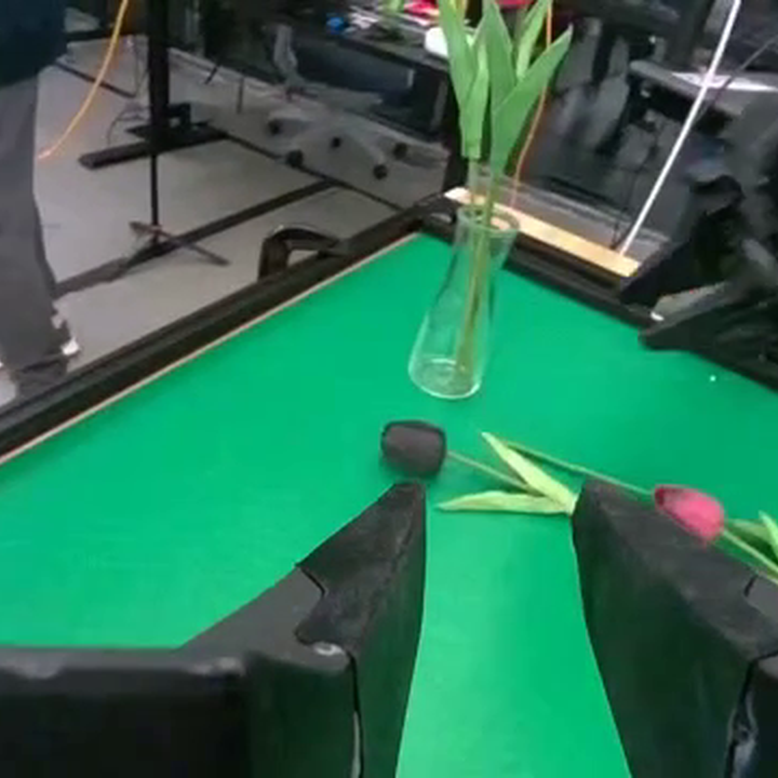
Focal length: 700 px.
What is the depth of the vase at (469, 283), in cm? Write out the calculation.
Physical size ≈ 15.0 cm
Edges: (439, 397), (489, 211)
Size in pixels = √((489 − 439)² + (397 − 211)²) = 193 px
Depth = focal length × physical size ÷ size in pixels = 700 × 15.0 ÷ 193 = 54.4 cm
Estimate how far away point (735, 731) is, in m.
0.062
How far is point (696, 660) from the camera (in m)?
0.068
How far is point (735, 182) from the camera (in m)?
0.395
